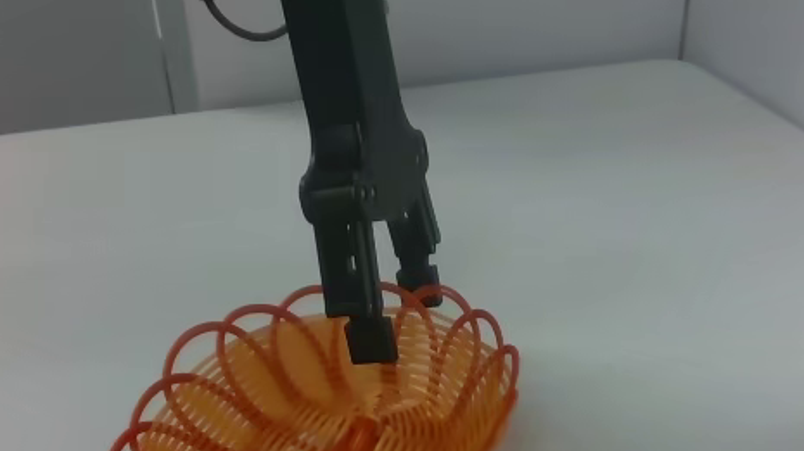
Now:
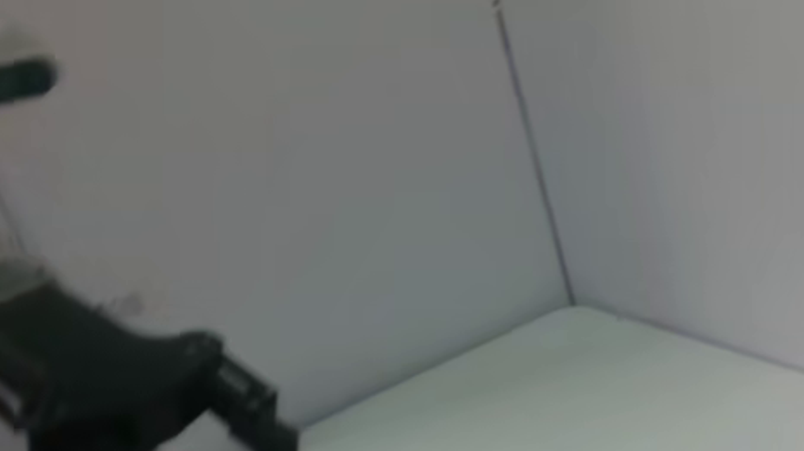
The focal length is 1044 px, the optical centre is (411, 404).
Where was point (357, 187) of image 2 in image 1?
out of view
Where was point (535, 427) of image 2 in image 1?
[601, 163]
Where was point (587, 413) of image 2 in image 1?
[658, 165]
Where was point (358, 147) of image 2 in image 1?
out of view
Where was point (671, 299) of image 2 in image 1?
[784, 79]
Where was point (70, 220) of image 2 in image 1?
out of view
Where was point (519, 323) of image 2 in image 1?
[613, 64]
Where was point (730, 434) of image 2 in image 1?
[799, 222]
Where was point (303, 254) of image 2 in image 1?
out of view
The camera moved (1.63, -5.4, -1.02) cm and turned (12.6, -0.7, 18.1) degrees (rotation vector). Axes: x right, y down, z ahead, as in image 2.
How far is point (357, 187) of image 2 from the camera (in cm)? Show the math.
Same point in image 1: out of view, so can't triangulate
Depth ≈ 79.7 cm
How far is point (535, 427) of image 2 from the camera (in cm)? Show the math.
Same point in image 1: (601, 163)
Lens distortion: small
With the camera's turn undone = (601, 163) rotated by (-12.6, 0.7, -18.1) degrees = (561, 346)
Parallax in y = 346 - 427 = -81 px
Pixels from centre = 346 - 404 = -58 px
Depth = (focal length * move down - pixels from centre * move ahead) / parallax = (1044 * (-5.4) - (-58) * (-1.02)) / (-81) = (-5637.6 - 59.16) / (-81) = -5696.76 / (-81) = 70.3 cm
